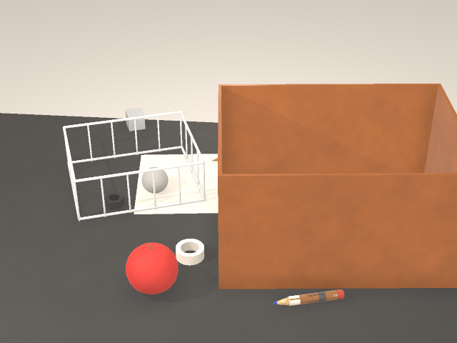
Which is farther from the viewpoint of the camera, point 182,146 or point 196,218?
point 182,146

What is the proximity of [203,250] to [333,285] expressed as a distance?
227 mm

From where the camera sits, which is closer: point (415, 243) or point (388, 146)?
point (415, 243)

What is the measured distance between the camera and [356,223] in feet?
3.943

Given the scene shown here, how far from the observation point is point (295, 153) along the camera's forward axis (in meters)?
1.479

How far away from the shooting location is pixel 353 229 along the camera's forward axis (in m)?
1.208

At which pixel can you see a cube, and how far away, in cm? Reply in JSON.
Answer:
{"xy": [138, 122], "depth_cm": 170.0}

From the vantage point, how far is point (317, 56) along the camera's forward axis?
11.526 ft

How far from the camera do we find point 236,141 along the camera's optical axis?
1463 mm

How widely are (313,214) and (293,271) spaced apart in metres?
0.117

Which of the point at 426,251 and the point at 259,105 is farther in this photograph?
the point at 259,105

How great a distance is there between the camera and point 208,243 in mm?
1374

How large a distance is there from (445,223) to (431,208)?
0.038 m

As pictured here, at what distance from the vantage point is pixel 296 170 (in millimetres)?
1499

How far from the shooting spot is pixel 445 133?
53.39 inches

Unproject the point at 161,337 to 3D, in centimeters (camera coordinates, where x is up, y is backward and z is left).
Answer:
(-25.1, -118.2, 10.2)

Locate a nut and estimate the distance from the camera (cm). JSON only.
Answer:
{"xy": [114, 201], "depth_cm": 145.2}

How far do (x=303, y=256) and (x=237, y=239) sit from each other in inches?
4.37

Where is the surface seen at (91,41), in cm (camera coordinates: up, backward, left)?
(60.6, -365.4, 63.9)
